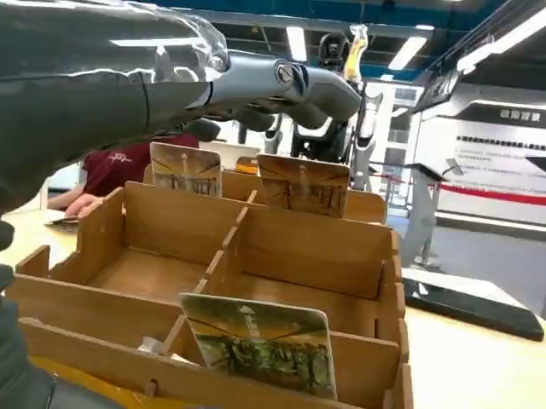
depth to pixel column 317, row 354:
12.7 centimeters
point-to-point distance pixel column 466, row 23–pixel column 325, row 145:
240.6 centimeters
distance camera to pixel column 181, row 244:
26.5 centimeters
farther object (pixel column 334, row 52 | pixel column 235, row 198):
pixel column 334, row 52
camera range to pixel column 466, row 23:
333.6 centimeters
pixel column 102, row 325 distance to camera:
17.5 centimeters
pixel column 325, row 145 camera distance:
197.1 centimeters
